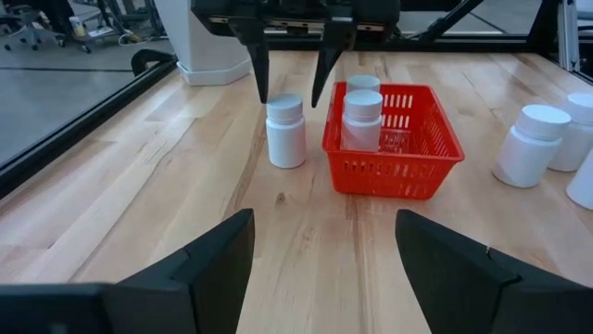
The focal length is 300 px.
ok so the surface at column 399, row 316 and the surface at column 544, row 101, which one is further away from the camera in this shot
The surface at column 544, row 101
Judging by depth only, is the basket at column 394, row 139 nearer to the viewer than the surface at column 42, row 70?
Yes
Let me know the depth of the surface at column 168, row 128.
40.2cm
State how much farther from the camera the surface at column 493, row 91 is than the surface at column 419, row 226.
37.6cm
